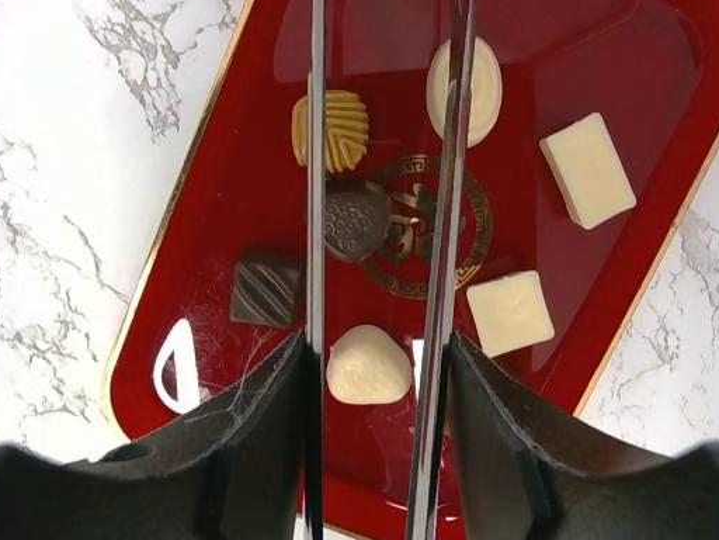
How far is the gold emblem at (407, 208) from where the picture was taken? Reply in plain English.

The gold emblem at (407, 208) is at a depth of 0.207 m.

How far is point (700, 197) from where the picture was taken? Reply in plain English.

Point (700, 197) is at a depth of 0.210 m.

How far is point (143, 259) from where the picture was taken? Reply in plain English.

Point (143, 259) is at a depth of 0.215 m.

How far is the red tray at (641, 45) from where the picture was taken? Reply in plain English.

The red tray at (641, 45) is at a depth of 0.198 m.

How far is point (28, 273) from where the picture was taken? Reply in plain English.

Point (28, 273) is at a depth of 0.216 m.

